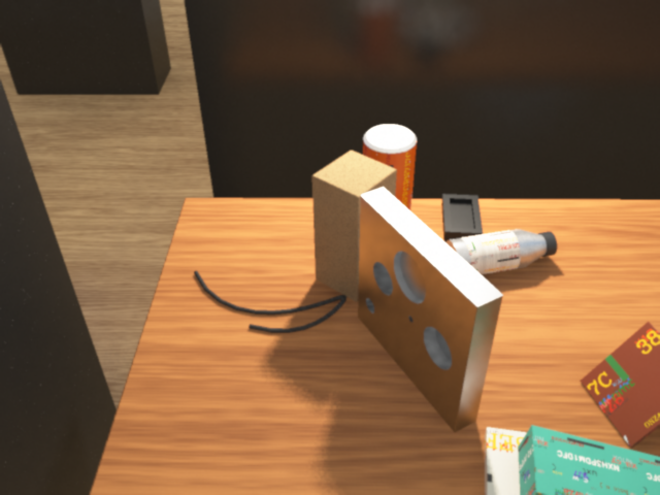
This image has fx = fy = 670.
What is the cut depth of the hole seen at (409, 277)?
0.8cm

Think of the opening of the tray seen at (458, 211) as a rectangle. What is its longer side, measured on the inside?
6.5cm

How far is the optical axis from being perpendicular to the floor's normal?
40°

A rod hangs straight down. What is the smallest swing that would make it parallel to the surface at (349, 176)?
90°

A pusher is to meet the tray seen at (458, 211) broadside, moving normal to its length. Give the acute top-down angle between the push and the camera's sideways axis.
6°

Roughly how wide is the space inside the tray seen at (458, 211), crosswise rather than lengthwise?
3.0cm

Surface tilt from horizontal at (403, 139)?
1°

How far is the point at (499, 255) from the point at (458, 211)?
12.8cm

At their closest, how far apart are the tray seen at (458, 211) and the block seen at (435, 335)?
15.2cm

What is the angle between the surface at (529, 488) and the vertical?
11°

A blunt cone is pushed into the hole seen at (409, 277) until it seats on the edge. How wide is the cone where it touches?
5.2cm

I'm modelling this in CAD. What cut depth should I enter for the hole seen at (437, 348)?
1.4cm

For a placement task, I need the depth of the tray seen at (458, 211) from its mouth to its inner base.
0.8cm

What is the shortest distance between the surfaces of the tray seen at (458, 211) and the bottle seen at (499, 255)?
2.3cm

